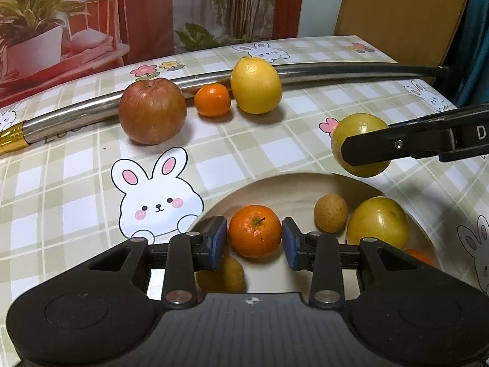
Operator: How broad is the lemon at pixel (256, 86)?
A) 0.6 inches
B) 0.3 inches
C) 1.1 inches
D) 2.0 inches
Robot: D)
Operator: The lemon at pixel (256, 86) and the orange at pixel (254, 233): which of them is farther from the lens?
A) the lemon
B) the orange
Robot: A)
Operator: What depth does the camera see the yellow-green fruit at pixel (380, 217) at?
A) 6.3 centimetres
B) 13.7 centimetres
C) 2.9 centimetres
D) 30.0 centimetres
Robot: B)
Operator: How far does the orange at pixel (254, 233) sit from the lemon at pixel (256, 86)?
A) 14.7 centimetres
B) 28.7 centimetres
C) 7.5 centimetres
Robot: A)
